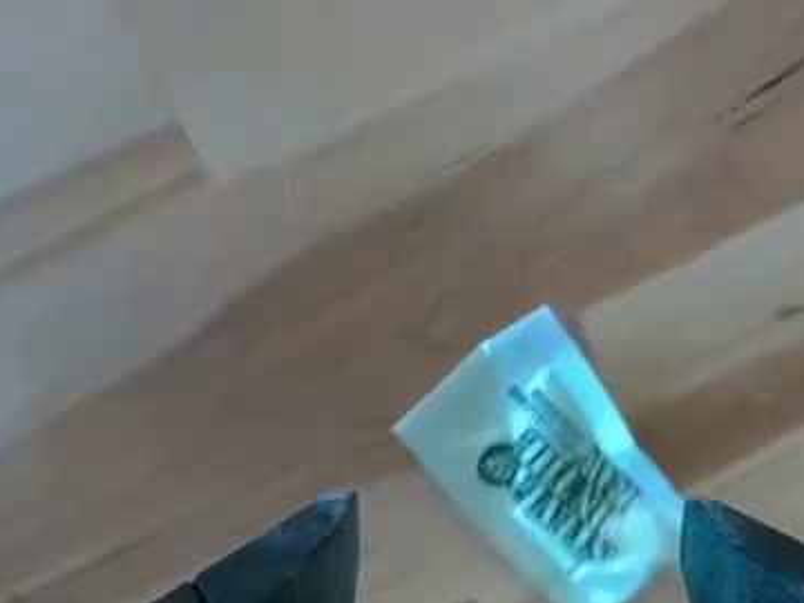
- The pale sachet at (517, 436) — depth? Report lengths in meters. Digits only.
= 0.135
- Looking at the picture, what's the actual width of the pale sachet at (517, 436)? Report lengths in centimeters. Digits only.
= 3.4
